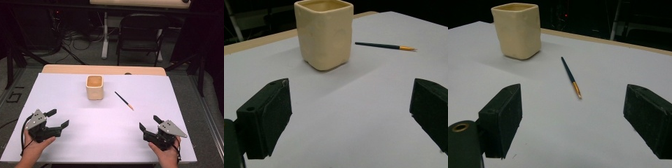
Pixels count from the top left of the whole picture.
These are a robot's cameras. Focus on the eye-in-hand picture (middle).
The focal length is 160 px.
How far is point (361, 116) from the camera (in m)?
0.230
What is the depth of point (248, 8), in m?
1.425
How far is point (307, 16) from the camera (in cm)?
25.1
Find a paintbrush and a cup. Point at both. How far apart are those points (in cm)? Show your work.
Paintbrush: at (385, 46), depth ≈ 39.7 cm
Cup: at (323, 32), depth ≈ 25.4 cm
Gap across the image ≈ 13.9 cm
Depth gap = 39.7 − 25.4 = 14.3 cm
Total distance = √(gap across the image² + depth gap²) = √(13.9² + 14.3²) = 19.9 cm
